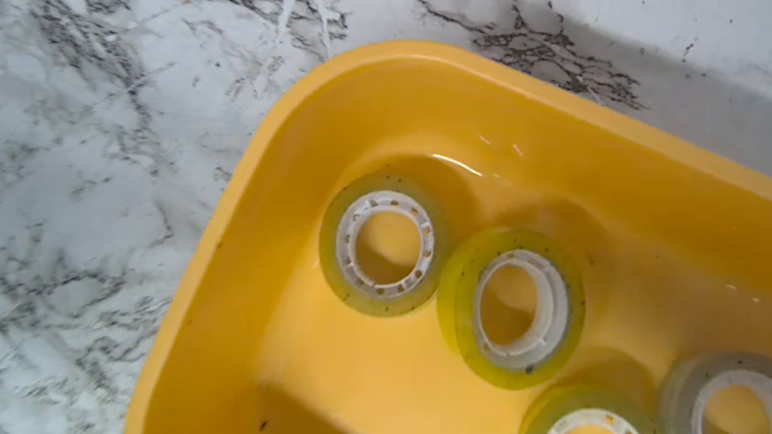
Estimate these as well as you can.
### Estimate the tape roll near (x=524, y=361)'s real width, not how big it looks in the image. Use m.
0.050 meters

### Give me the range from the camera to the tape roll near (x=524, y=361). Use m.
0.200 meters

